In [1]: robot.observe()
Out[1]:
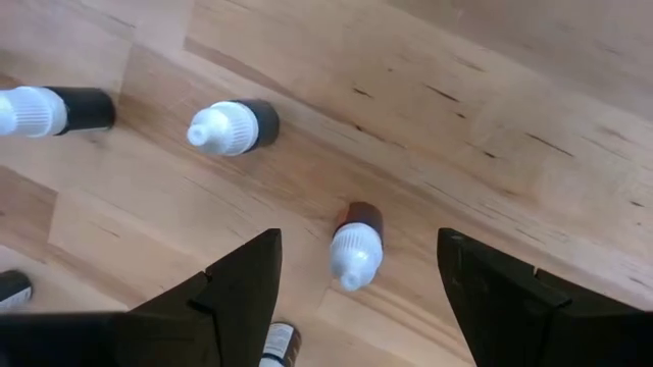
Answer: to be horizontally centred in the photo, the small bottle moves right.
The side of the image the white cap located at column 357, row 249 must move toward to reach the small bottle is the left.
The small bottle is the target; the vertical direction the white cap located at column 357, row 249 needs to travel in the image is up.
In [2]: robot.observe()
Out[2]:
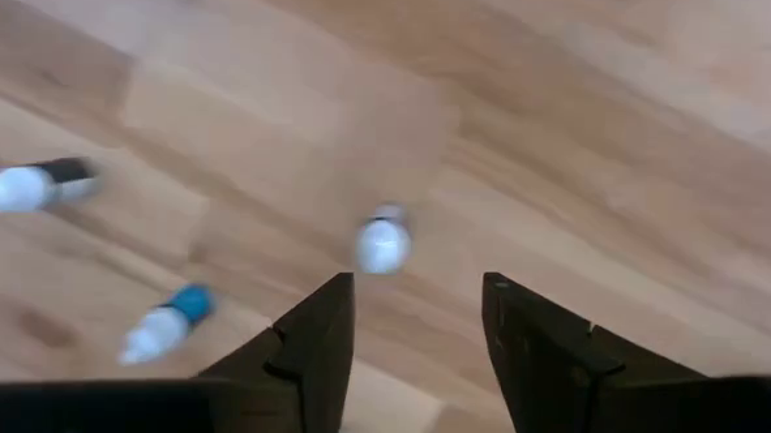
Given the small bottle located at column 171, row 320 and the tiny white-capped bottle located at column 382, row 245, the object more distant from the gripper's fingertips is the small bottle.
